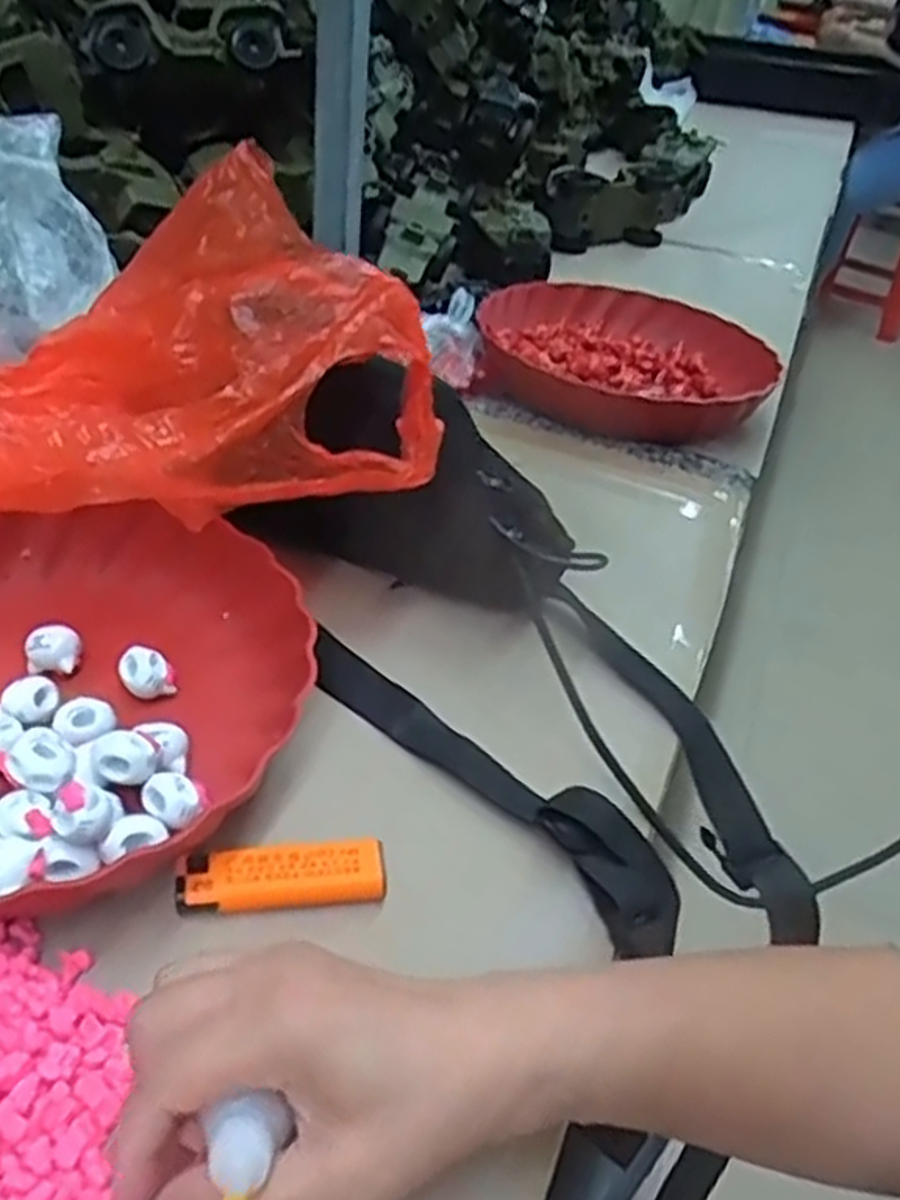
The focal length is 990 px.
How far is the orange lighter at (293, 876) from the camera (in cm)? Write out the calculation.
Endpoints: (175, 888), (386, 869)
Actual size ~ 8.3 cm
Apparent size = sqrt((386 - 175)**2 + (888 - 869)**2) = 212 px
Distance from the camera = focal length * actual size / apparent size = 990 * 8.3 / 212 = 38.8 cm
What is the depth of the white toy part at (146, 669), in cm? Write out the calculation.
Endpoints: (117, 673), (173, 673)
Actual size ~ 2.6 cm
Apparent size = 173 - 117 = 56 px
Distance from the camera = focal length * actual size / apparent size = 990 * 2.6 / 56 = 46.0 cm
